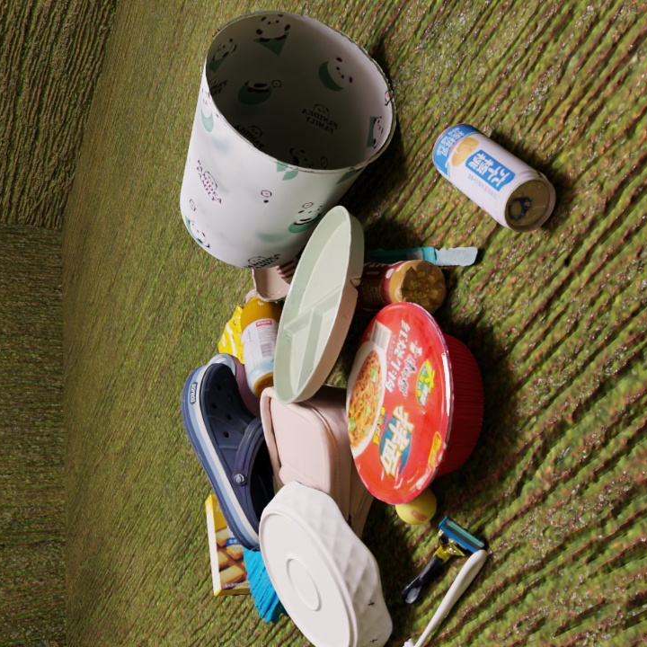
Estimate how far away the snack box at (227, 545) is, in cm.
116.7
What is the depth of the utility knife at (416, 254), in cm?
87.3
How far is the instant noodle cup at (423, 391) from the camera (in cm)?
79.6
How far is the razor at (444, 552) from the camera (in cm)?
78.7
